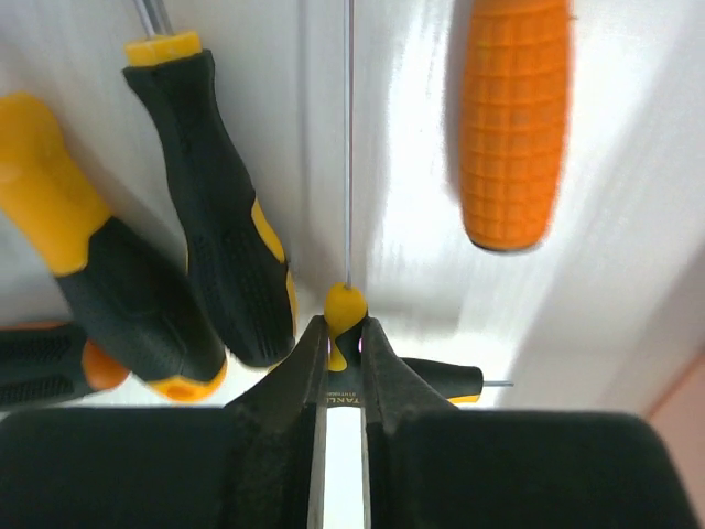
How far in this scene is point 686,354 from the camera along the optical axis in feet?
0.631

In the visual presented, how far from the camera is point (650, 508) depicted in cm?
2.9

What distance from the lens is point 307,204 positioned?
0.441ft

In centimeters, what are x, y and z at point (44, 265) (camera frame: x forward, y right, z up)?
(14.3, -10.5, 0.2)

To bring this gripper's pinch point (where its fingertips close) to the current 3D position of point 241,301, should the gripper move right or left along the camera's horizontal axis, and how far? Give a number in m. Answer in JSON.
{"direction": "left", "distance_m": 0.030}

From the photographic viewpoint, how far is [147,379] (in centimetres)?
13.8

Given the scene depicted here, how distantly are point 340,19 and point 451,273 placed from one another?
9.0 centimetres

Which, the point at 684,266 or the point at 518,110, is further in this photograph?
the point at 684,266

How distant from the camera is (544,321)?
6.85 inches

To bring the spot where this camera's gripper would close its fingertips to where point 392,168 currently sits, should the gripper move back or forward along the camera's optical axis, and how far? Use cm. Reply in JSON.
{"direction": "back", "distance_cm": 2.1}

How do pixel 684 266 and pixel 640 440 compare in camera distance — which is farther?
pixel 684 266

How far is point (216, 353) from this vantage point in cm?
14.3

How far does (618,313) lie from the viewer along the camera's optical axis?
17.4 cm

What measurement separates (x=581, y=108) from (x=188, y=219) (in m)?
0.113

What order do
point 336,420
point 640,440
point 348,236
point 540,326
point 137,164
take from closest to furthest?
point 640,440 < point 137,164 < point 348,236 < point 540,326 < point 336,420

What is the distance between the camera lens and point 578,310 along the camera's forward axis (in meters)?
0.171

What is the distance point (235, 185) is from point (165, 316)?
0.047 m

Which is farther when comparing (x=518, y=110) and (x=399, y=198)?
(x=399, y=198)

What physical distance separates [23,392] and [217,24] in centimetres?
13.3

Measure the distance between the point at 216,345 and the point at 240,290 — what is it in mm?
30

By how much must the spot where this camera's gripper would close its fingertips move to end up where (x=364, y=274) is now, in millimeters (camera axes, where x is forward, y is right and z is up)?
(4, 7, 17)

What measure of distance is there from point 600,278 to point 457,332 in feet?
0.189

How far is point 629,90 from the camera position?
0.118 metres

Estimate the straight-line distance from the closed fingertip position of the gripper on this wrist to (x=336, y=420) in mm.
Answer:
82

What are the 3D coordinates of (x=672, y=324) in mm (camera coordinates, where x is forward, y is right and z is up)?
(179, 134, -23)

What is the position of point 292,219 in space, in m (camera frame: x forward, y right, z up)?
(0.138, -0.020, 0.017)

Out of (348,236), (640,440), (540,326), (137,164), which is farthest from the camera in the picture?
(540,326)
